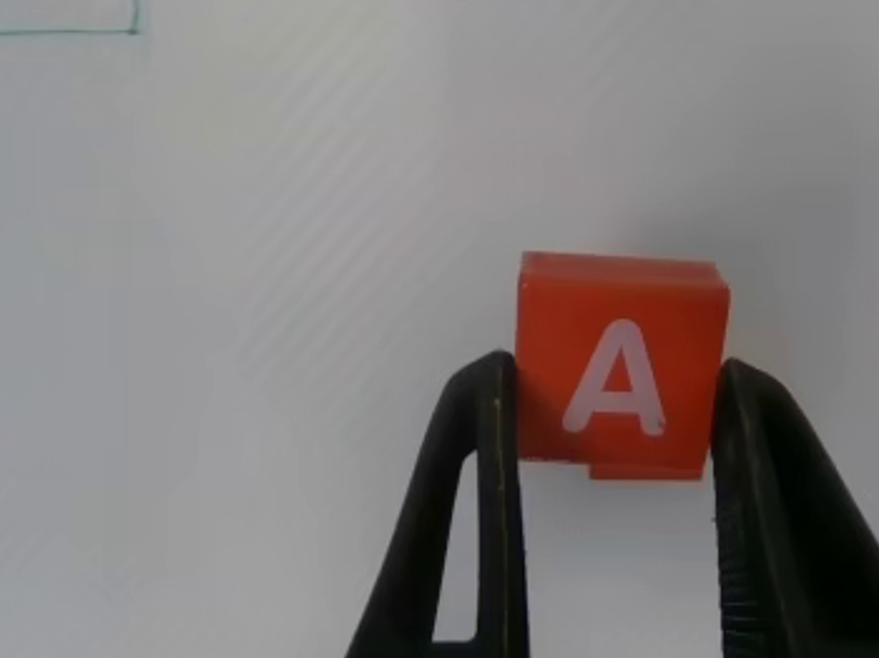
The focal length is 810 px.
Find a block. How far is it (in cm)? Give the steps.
Position in the image: (619, 315)
Endpoints: (517, 362), (718, 373)
Span in the image = sqrt((718 - 517)^2 + (373 - 362)^2) = 201 px
True span ≈ 2.9 cm
Distance = focal length * true span / span in the image = 810 * 2.9 / 201 = 11.7 cm
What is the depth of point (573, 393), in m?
0.119
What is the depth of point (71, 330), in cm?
21.1
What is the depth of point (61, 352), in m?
0.213
